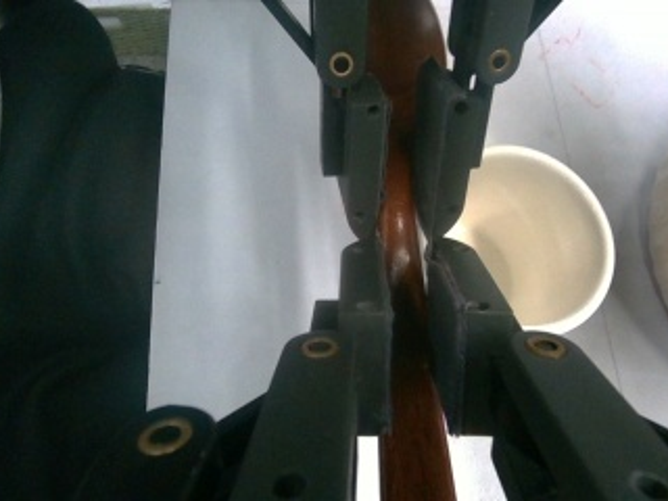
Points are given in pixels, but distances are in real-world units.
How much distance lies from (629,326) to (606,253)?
0.089m

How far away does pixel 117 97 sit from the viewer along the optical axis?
1.069 feet

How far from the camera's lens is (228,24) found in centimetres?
23.7

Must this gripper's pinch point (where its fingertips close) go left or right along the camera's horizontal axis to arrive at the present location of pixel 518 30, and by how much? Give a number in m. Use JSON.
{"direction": "right", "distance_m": 0.023}

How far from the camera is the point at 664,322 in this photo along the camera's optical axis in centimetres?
20.1

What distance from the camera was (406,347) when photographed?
9.1cm

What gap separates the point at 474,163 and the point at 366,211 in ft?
0.116

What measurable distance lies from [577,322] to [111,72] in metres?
0.353

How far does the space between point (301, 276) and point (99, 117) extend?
0.206 m

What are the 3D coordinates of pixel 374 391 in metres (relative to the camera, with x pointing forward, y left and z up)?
(0.077, -0.007, -0.024)

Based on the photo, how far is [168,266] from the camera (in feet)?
0.652

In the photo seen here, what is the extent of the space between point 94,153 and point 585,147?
0.963 ft

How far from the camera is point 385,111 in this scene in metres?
0.098

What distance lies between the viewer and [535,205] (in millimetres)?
161

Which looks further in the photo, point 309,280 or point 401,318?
point 309,280

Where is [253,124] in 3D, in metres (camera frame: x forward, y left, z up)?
(0.221, 0.038, 0.061)

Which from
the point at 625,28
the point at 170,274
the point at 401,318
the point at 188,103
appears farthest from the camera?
the point at 625,28

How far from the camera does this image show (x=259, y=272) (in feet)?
0.656

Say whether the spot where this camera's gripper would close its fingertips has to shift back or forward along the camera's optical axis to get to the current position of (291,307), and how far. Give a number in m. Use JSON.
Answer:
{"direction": "forward", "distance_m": 0.085}

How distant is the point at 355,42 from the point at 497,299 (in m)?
0.057

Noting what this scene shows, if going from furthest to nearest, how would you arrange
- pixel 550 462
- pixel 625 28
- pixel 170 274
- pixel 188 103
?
pixel 625 28
pixel 188 103
pixel 170 274
pixel 550 462

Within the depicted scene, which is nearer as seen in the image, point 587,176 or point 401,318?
point 401,318

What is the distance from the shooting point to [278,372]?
0.219 ft

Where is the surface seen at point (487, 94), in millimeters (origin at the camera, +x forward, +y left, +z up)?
(105, -36, 37)

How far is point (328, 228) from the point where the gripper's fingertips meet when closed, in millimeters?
100

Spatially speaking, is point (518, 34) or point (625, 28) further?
point (625, 28)

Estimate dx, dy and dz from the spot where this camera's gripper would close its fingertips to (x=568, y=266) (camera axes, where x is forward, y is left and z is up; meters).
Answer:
(0.038, -0.064, 0.003)
